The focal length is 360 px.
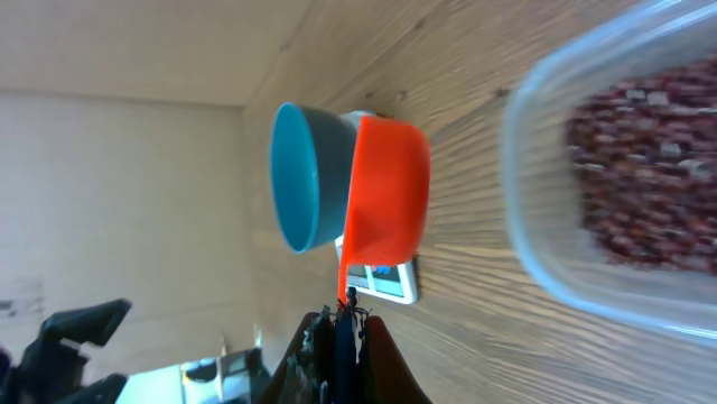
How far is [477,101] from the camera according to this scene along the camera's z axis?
292 mm

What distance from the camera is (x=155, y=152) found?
102.5cm

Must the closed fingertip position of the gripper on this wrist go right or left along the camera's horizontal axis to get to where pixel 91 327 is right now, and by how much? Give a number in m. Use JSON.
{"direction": "left", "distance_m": 0.299}

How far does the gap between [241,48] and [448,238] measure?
2.047ft

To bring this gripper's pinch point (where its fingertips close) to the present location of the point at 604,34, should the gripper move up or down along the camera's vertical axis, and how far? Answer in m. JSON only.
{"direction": "up", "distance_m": 0.100}

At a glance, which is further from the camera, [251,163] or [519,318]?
[251,163]

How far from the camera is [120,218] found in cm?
97.6

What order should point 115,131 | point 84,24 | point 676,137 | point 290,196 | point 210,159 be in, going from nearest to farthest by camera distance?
point 676,137 → point 290,196 → point 84,24 → point 115,131 → point 210,159

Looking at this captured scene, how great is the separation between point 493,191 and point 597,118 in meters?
0.111

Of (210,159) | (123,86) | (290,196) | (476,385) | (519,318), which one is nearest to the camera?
(519,318)

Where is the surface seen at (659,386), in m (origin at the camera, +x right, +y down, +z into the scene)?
(0.164, 0.100, 0.194)

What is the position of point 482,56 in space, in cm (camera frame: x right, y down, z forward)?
(10.0, -11.3, 28.5)

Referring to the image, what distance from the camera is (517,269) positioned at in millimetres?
270

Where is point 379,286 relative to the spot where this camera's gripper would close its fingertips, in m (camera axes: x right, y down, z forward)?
(0.028, 0.065, 0.327)

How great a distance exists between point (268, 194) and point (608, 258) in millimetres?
801

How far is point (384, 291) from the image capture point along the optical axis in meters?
0.413

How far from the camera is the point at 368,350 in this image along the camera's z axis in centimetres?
7.2

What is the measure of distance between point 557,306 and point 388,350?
21.9 cm

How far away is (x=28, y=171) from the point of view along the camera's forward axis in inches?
34.53

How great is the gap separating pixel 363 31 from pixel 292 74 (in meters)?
0.280

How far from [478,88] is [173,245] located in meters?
1.006

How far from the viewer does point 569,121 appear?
18.6cm

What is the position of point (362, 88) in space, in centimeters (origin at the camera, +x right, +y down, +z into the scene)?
(0.9, -14.1, 45.6)

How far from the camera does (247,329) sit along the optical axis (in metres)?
1.144

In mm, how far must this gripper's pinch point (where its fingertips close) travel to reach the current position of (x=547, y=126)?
148

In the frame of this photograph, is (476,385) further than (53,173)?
No
